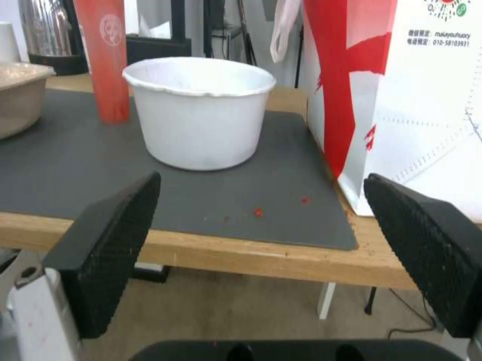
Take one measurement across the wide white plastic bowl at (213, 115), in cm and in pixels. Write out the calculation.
True span ~ 18.2 cm
Endpoints: (136, 107), (262, 120)
Span in pixels = sqrt((262 - 136)**2 + (120 - 107)**2) = 127 px
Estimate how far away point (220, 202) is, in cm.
30.4
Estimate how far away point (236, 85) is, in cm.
48.8
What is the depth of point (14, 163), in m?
0.33
